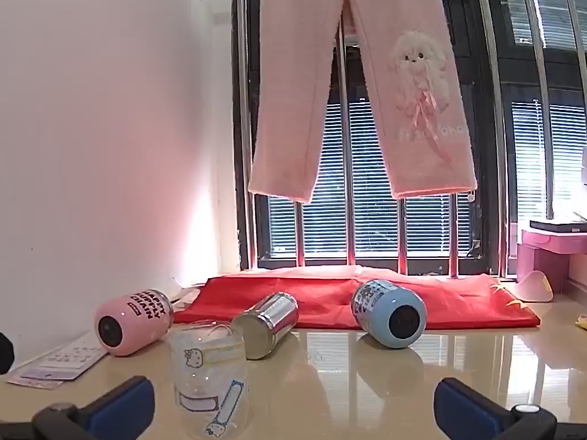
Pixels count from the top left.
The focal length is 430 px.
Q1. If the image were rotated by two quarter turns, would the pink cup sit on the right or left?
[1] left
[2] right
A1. [2]

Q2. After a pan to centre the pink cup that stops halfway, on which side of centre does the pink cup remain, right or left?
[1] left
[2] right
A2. [1]

